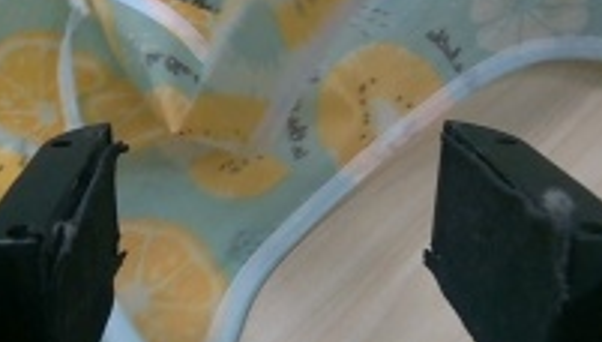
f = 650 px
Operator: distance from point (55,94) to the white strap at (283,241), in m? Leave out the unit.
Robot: 0.079
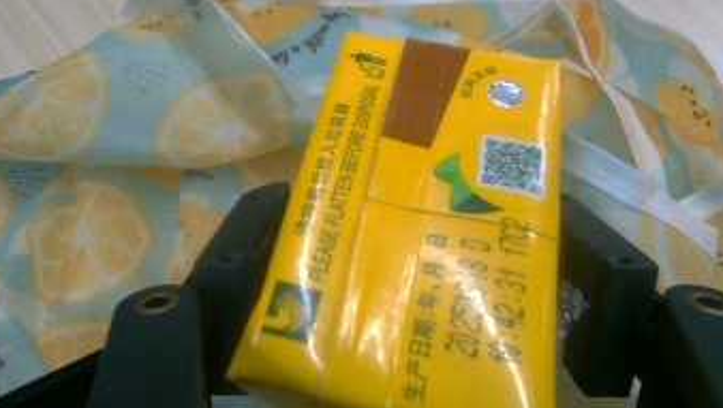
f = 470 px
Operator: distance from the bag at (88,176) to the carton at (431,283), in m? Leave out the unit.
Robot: 0.157
